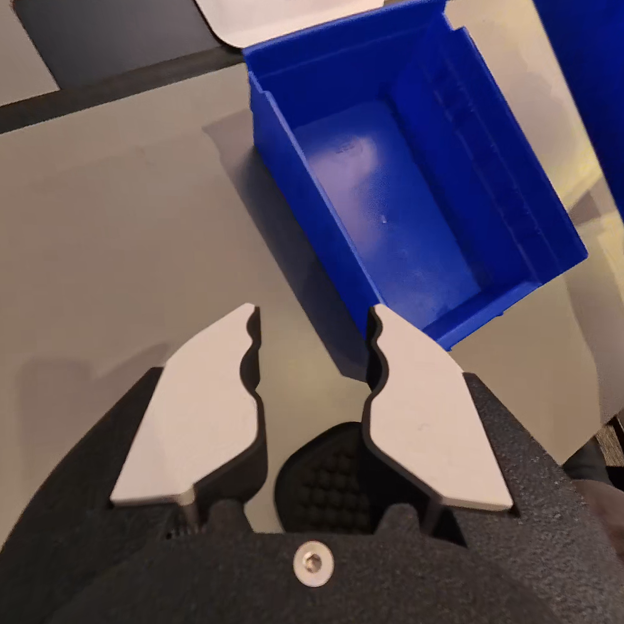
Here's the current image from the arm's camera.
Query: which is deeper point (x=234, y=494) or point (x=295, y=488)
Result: point (x=295, y=488)
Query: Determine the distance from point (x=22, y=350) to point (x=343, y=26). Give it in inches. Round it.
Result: 15 in
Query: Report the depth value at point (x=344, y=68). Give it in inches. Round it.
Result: 13 in
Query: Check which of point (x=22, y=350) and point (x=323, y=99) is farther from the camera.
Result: point (x=323, y=99)
